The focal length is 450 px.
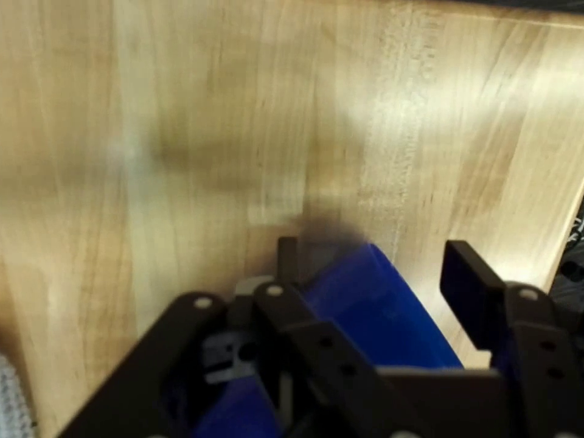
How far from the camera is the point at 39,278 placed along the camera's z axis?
8.13 inches

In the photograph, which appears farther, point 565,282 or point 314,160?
point 565,282

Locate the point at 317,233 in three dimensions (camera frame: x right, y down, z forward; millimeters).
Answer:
(13, 7, 221)

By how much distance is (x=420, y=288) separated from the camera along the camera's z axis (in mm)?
245

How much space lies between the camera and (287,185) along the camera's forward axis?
20.9 centimetres

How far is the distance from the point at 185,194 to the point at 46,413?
14.4 centimetres

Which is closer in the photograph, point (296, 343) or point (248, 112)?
point (296, 343)

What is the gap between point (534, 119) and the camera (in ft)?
0.703

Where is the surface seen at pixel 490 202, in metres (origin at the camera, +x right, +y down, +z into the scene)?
(0.103, -0.008, 0.230)

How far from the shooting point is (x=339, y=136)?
0.665 feet

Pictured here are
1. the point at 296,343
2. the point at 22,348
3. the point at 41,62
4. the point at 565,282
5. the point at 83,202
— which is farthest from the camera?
the point at 565,282

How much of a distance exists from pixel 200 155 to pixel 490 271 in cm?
12.6

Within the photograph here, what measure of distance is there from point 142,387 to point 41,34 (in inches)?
5.76

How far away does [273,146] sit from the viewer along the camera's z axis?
0.200m

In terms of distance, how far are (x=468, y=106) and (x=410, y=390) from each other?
0.516ft

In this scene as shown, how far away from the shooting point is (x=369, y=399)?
0.248 feet

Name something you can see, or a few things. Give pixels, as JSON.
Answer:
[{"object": "blue cup", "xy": [385, 311]}]

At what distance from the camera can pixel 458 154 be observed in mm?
216
